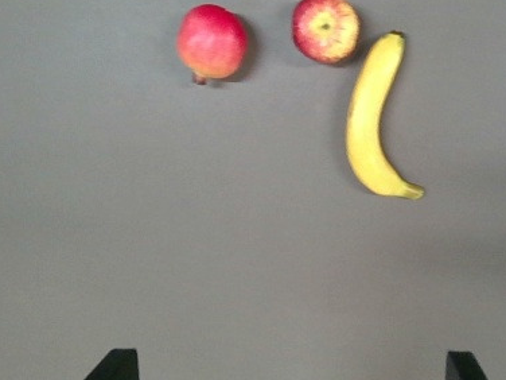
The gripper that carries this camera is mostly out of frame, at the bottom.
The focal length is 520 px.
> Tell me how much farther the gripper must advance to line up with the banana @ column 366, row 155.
16.9in
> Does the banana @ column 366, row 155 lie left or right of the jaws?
right
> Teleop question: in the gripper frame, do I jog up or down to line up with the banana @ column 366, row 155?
up
